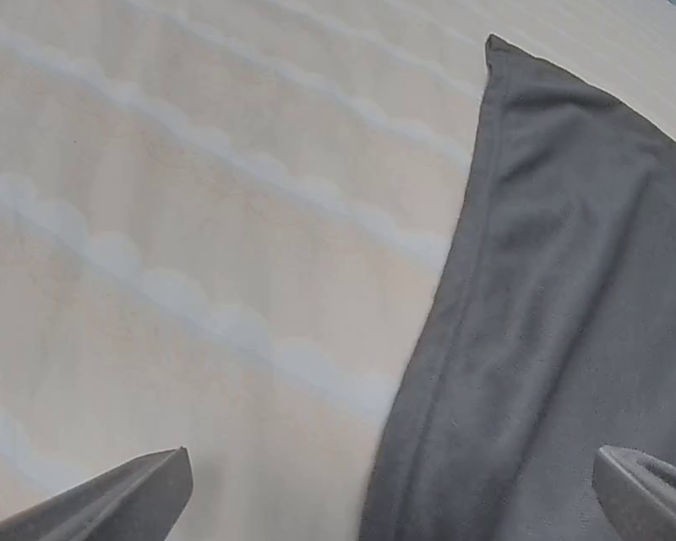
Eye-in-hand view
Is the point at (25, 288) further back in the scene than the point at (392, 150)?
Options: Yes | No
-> No
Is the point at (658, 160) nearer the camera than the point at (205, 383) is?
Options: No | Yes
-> No
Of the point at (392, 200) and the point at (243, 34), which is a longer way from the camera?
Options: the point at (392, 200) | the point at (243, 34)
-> the point at (243, 34)
